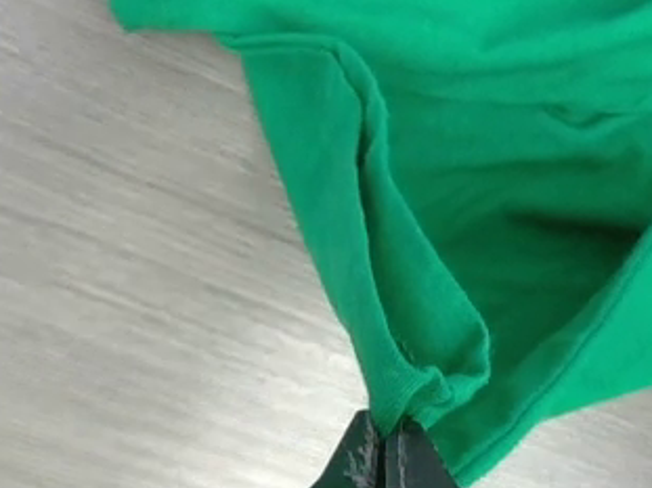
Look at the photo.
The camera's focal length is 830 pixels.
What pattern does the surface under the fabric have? It has a streaky, wood-grain-like pattern.
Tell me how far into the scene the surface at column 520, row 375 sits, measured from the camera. 0.304 m
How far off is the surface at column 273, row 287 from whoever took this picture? 0.299 m
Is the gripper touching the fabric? Yes, it is.
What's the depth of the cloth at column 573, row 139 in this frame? 0.298 m
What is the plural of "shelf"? The plural of "shelf" is "shelves".
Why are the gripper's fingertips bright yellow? The gripper's fingertips aren't yellow; they are dark, nearly black.
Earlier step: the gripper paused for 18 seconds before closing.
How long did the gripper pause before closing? It paused for 18 seconds.
